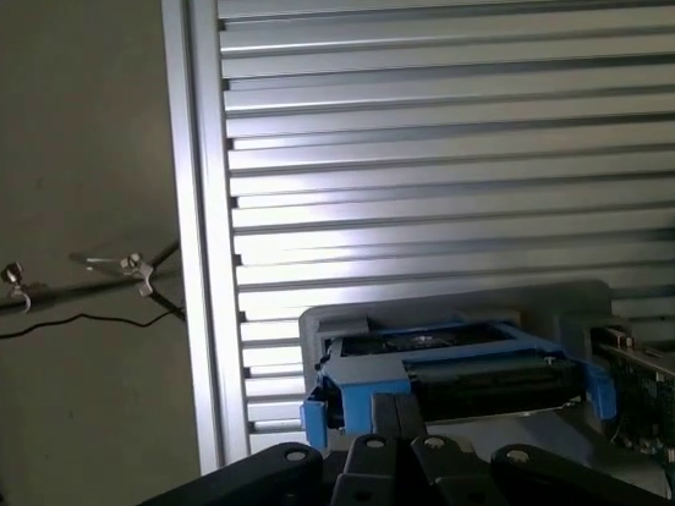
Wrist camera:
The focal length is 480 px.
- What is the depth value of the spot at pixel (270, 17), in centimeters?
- Estimated at 33.8 centimeters.
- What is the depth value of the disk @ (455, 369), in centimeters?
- Estimated at 19.5 centimeters.
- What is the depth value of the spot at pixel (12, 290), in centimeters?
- Estimated at 54.1 centimeters.
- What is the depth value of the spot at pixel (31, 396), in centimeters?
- Estimated at 126.6 centimeters.
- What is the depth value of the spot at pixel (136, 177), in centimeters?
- Estimated at 123.3 centimeters.
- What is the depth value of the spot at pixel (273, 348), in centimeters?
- Estimated at 33.9 centimeters.
